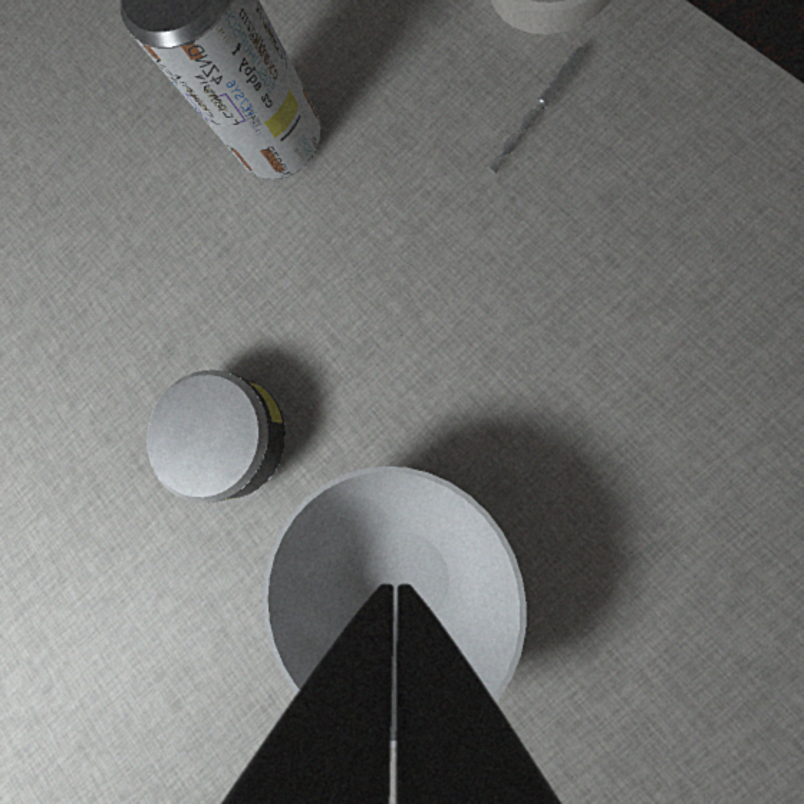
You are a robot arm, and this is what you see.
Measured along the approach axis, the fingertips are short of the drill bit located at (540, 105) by 7.2in.
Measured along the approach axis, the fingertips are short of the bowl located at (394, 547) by 6.4in.
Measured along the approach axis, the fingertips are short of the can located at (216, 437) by 6.4in.
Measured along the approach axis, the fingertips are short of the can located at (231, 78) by 5.2in.
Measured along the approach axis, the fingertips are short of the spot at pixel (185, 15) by 4.1in.
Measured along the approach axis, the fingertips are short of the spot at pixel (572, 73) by 7.5in.
